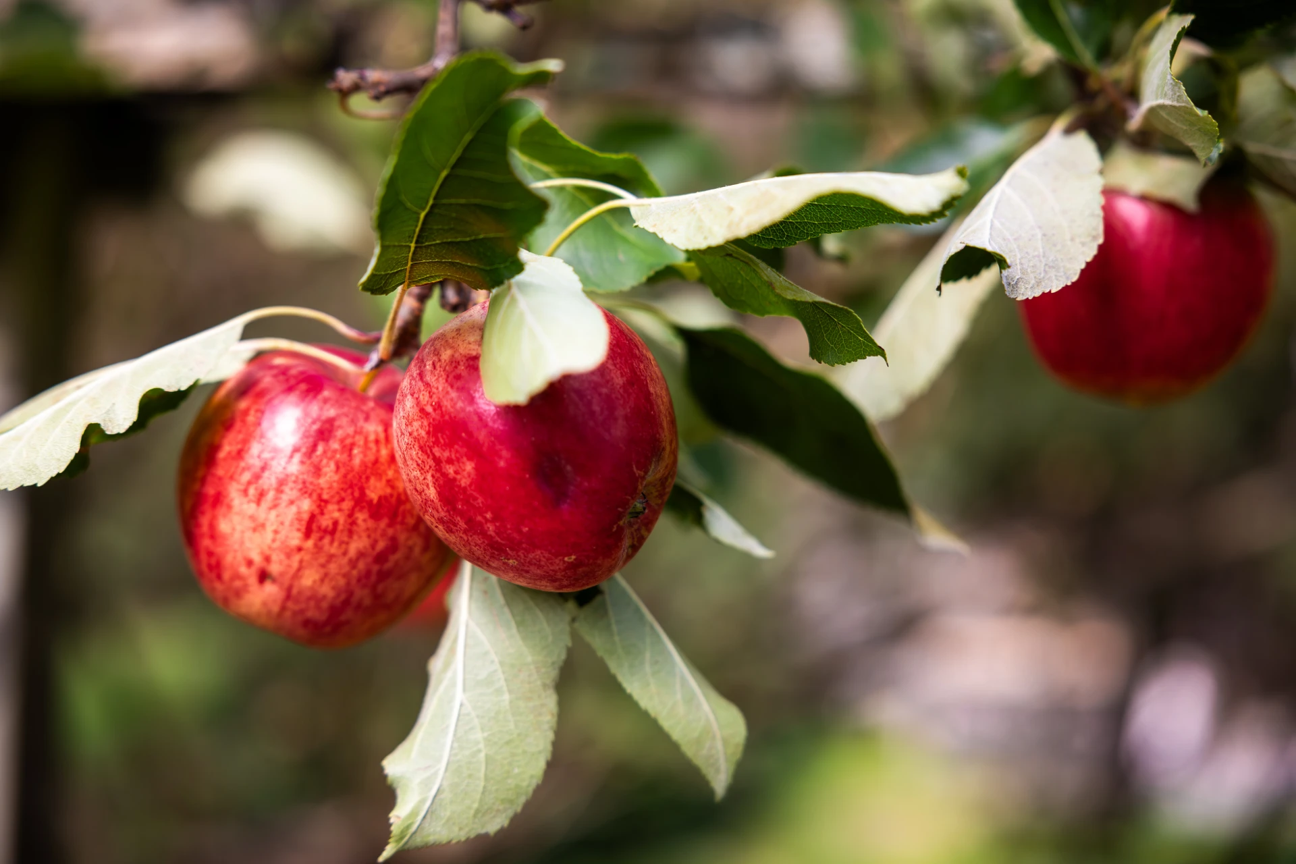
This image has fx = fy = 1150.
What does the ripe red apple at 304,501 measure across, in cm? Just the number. 8.0
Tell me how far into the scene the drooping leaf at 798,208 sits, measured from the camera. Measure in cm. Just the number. 23.5
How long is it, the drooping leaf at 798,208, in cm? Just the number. 6.7
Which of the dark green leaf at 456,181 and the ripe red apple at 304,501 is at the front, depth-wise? dark green leaf
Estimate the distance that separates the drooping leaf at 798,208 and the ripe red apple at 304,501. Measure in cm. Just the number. 15.1
